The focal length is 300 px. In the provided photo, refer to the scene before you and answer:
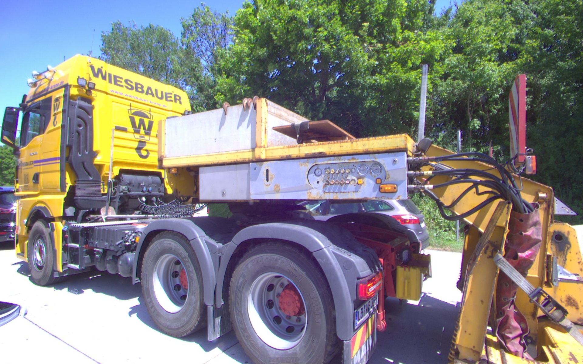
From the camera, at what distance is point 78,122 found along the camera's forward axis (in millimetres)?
4627

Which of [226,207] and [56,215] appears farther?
[56,215]

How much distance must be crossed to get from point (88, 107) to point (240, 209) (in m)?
3.43

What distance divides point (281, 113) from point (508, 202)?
68.5 inches

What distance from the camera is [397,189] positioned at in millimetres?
2074

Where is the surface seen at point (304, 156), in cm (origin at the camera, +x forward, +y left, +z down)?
(236, -10, -24)

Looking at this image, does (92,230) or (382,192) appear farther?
(92,230)

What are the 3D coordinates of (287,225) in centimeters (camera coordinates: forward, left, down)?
(376, 5, 46)

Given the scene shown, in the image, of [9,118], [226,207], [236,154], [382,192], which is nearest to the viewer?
[382,192]

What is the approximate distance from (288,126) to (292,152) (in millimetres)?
481

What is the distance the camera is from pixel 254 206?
302 cm

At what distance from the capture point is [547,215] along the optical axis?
182 cm

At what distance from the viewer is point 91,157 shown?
15.6 ft

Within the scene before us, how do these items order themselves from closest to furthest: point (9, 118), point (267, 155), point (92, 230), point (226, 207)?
point (267, 155)
point (226, 207)
point (92, 230)
point (9, 118)

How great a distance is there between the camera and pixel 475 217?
2.16 meters

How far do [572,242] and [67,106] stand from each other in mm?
6121

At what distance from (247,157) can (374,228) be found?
6.49ft

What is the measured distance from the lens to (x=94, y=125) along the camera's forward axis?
191 inches

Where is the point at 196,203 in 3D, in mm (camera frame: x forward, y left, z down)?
(3484, 1112, 176)

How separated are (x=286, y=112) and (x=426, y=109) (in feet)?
3.74

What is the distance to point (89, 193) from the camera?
15.6 feet

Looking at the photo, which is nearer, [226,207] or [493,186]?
[493,186]

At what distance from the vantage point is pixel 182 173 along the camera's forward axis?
3.25 meters
